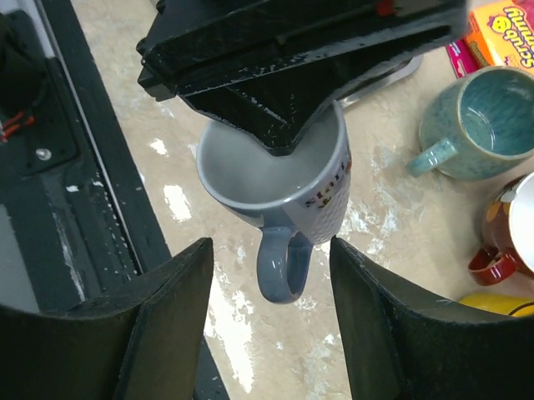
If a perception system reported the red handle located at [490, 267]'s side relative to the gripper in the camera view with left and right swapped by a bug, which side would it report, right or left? left
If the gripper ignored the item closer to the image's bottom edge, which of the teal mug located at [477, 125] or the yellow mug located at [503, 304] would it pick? the teal mug
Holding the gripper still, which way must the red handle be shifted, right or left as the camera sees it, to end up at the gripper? left
